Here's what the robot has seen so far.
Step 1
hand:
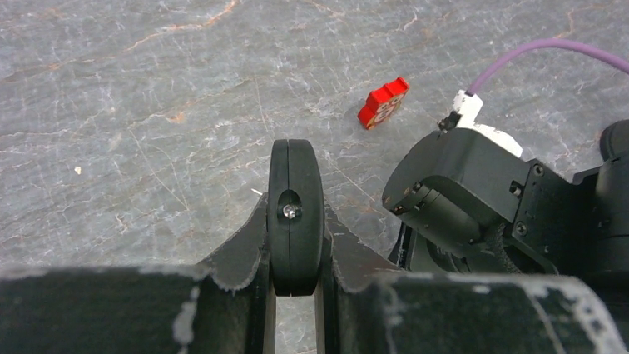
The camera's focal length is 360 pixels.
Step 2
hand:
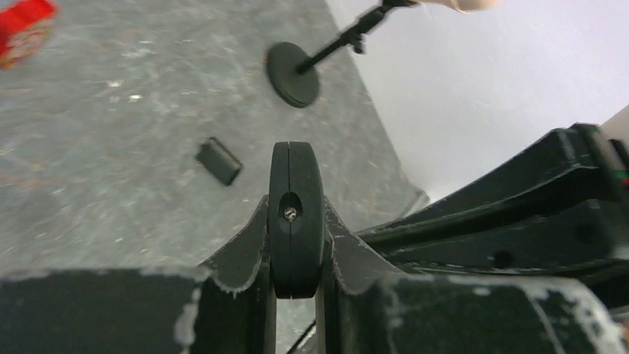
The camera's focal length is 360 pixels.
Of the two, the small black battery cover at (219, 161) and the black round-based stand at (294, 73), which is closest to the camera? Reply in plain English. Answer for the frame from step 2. When the small black battery cover at (219, 161) and the black round-based stand at (294, 73) are compared by distance to the camera, the closer is the small black battery cover.
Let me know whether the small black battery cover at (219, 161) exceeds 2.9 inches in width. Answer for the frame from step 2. nope
